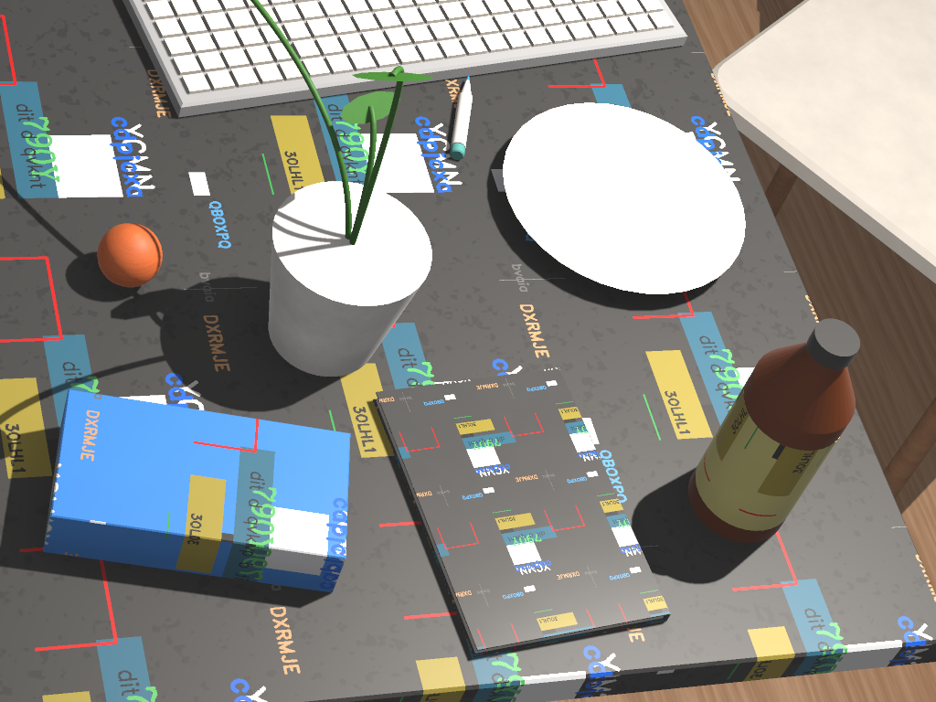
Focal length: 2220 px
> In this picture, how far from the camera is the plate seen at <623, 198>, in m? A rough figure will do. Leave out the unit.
1.7
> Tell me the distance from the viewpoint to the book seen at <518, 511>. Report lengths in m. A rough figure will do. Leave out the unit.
1.4
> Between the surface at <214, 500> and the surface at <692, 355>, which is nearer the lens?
surface at <214, 500>
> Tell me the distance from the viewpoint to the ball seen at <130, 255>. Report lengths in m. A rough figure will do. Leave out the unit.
1.5
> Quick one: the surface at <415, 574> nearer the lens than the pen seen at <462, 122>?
Yes
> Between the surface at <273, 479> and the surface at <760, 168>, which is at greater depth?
surface at <760, 168>
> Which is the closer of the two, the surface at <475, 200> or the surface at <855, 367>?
surface at <475, 200>
